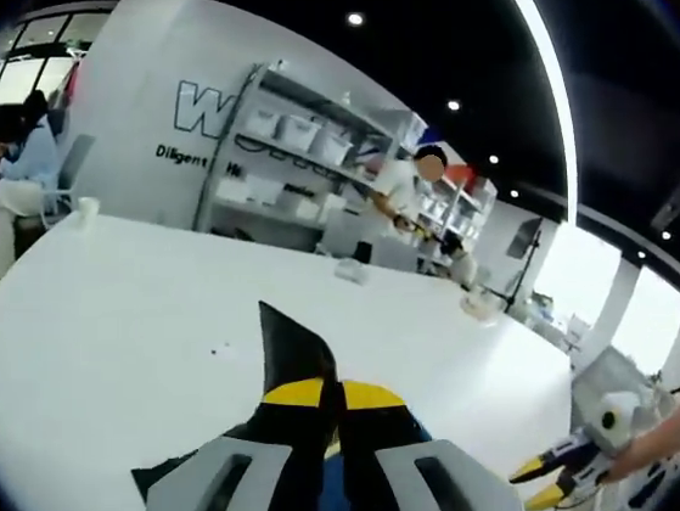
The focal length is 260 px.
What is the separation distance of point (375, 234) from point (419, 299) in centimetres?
88.9

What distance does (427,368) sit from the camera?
0.557 metres

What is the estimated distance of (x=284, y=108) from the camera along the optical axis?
2253 mm

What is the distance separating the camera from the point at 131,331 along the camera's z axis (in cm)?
29.4

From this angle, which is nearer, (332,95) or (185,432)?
(185,432)

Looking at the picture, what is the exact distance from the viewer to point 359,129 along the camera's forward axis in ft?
8.539

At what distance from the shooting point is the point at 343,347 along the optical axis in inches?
20.80

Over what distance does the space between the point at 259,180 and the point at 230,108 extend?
0.811m

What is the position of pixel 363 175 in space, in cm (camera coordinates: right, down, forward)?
(23.6, -81.7, 255.8)

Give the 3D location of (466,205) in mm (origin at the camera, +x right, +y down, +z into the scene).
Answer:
(2332, -946, 4311)

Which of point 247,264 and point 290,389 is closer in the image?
point 290,389

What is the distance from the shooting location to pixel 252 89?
152.6cm

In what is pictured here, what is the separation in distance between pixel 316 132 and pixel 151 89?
1.614 m

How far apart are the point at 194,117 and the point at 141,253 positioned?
2004 mm

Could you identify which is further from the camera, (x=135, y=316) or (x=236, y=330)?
(x=236, y=330)

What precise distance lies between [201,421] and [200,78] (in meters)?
2.584

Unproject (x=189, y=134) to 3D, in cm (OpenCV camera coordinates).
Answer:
(-137.4, -111.8, 188.3)

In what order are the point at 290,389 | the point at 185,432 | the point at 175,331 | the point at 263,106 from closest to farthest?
the point at 290,389 → the point at 185,432 → the point at 175,331 → the point at 263,106

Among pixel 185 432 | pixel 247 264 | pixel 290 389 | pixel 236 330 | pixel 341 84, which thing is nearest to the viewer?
pixel 290 389

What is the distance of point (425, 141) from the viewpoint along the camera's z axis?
360.0 cm

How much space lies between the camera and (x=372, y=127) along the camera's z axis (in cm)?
231.4

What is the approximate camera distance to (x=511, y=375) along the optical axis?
0.651 m

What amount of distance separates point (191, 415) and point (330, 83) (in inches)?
120.59
